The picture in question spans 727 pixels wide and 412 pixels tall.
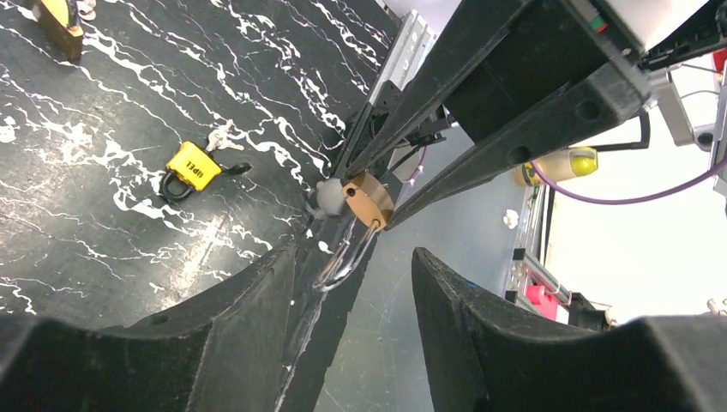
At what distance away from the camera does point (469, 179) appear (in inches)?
7.05

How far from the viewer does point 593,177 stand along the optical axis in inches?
96.55

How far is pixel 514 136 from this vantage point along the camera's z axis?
161 mm

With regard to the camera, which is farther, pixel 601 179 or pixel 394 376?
pixel 601 179

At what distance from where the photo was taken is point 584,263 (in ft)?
7.676

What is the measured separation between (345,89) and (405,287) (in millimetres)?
343

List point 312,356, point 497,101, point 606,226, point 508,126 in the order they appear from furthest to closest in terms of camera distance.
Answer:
point 606,226 > point 312,356 > point 497,101 > point 508,126

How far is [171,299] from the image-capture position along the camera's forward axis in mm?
403

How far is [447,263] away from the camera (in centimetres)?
70.9

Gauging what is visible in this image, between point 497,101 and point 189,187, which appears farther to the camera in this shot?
point 189,187

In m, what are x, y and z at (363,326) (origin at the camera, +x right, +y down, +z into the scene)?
(0.011, 0.177, 0.563)

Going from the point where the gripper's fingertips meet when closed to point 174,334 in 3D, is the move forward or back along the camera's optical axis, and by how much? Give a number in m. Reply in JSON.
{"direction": "back", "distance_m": 0.091}

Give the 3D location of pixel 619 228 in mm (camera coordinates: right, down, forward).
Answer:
(1622, 118, 2263)

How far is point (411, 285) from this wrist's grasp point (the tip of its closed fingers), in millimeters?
510

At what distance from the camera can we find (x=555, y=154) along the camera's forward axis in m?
0.843

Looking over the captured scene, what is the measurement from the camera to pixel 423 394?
624 mm

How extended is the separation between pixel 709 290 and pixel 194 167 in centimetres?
248.1

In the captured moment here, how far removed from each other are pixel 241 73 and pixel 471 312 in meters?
0.493

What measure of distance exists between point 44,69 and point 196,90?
14.4cm

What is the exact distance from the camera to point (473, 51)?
0.156 metres

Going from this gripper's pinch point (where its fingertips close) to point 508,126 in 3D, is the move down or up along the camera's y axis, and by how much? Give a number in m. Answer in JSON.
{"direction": "up", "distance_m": 0.054}

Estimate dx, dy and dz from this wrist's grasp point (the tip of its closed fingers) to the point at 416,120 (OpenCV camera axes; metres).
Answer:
(0.032, -0.061, 0.033)

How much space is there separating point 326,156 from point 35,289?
1.213ft

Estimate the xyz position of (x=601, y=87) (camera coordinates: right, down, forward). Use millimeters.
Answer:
(88, -44, 132)

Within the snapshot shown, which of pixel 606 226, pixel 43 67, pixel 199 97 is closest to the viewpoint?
pixel 43 67

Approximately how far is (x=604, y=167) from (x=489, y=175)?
2.737 m

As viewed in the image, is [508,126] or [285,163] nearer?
[508,126]
